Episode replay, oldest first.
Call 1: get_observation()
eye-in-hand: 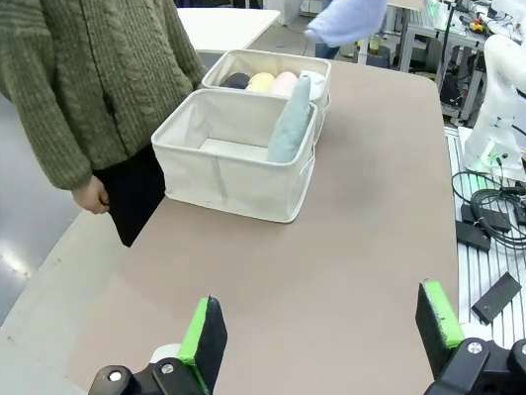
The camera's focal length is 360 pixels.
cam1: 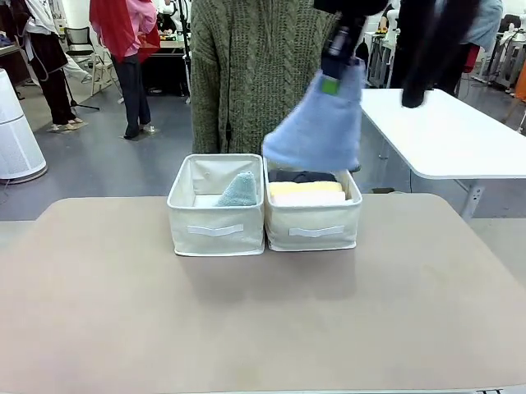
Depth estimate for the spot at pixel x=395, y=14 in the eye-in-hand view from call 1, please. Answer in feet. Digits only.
11.4
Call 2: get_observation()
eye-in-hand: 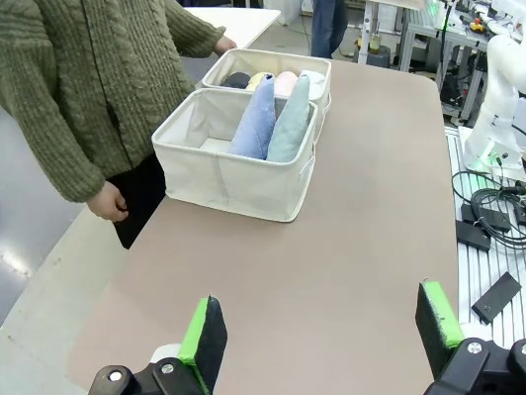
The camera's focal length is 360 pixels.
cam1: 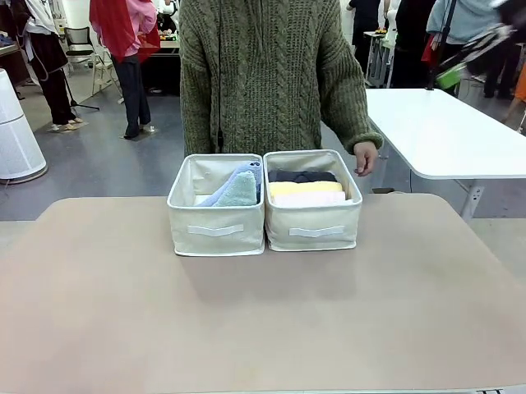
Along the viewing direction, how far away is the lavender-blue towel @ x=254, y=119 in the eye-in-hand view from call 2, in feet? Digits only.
2.2
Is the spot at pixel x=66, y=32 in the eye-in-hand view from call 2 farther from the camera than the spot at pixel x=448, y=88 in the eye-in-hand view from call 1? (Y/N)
N
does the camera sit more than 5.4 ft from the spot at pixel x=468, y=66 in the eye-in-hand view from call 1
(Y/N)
Y
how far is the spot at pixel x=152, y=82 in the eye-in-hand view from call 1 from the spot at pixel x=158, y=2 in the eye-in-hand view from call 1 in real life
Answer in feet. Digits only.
0.7
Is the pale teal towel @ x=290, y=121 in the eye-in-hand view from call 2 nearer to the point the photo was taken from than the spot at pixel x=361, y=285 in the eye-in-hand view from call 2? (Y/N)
N
